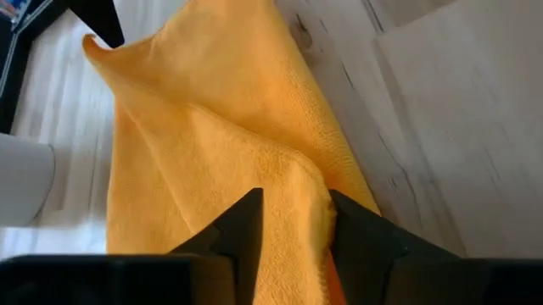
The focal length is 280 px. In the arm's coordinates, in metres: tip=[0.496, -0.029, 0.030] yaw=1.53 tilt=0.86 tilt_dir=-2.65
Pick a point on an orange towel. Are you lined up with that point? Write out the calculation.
Orange towel: at (296, 183)
Spot straight below the gripper: (309, 206)
Error right in the picture ≈ -0.010 m
Error up in the picture ≈ 0.013 m
Picture right, in the arm's axes = (cos(yaw), sin(yaw)) = (cos(1.53), sin(1.53)) = (0.041, 0.999)
Picture up, in the arm's axes = (-sin(yaw), cos(yaw)) = (-0.999, 0.041)
Move = error right × picture right + error up × picture up = -0.010 × (0.041, 0.999) + 0.013 × (-0.999, 0.041) = (-0.013, -0.009) m
New position = tip + move = (0.496, -0.029) + (-0.013, -0.009) = (0.483, -0.038) m
Length of the move = √((-0.013)² + (-0.009)²) = 0.016 m
Lined up (within 0.02 m)? 0.016 < 0.02, so yes
